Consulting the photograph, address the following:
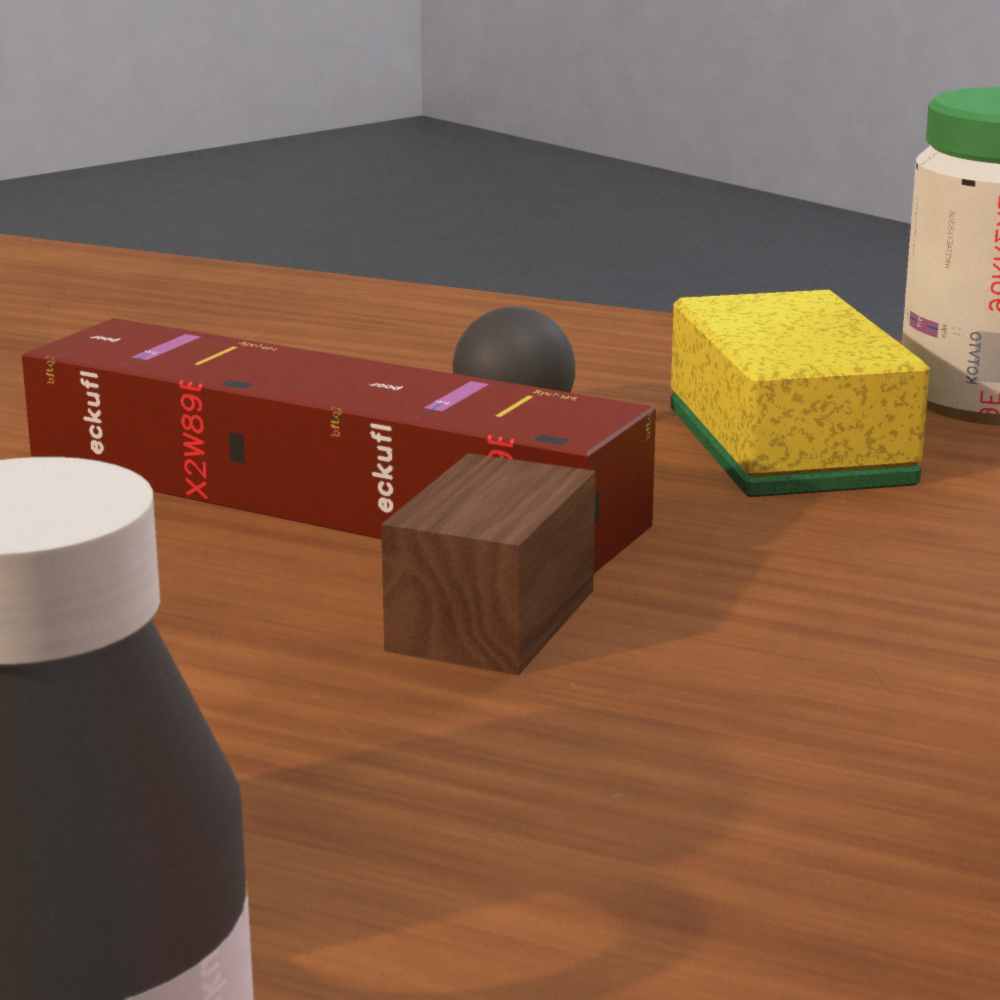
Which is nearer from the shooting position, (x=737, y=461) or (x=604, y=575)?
(x=604, y=575)

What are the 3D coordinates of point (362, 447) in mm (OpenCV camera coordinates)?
(-38, -15, 548)

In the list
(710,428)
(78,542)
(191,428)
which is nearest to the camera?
(78,542)

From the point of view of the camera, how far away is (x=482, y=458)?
0.520m

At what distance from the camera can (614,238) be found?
136.15 inches

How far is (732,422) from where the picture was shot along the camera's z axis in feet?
1.946

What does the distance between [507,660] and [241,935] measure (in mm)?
238

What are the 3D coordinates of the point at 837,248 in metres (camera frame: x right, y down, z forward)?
(0.578, -0.431, 3.392)

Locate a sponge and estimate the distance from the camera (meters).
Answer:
(798, 393), 0.576 meters

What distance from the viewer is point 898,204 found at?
3.570 m

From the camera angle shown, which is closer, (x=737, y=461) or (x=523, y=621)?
(x=523, y=621)

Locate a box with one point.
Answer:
[318, 427]

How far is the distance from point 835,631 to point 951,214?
18.6 cm

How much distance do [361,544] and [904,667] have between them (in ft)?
0.517

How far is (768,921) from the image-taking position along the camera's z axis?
0.379m

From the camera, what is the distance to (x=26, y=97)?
388.9cm

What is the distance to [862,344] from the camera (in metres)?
0.599

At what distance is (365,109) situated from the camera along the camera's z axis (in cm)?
443.9

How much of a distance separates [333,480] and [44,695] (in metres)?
0.339
